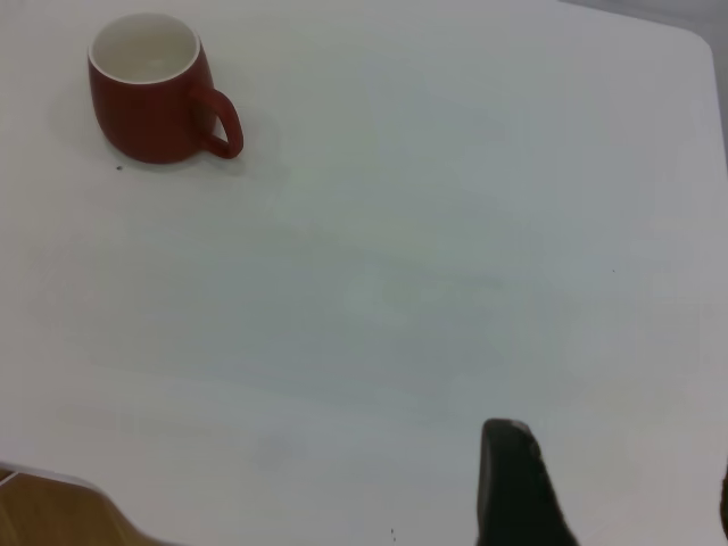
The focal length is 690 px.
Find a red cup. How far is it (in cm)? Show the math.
Pixel: (149, 91)
Edges: (92, 97), (213, 82)
Size in the image = sqrt((213 - 92)**2 + (97 - 82)**2) = 122 px
Real size ~ 9.2 cm
Depth = focal length * real size / size in the image = 690 * 9.2 / 122 = 52.0 cm
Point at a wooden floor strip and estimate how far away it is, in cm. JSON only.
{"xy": [46, 518], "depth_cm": 45.1}
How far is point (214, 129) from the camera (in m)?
0.573
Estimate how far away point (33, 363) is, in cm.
48.6
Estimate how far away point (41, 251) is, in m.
0.531
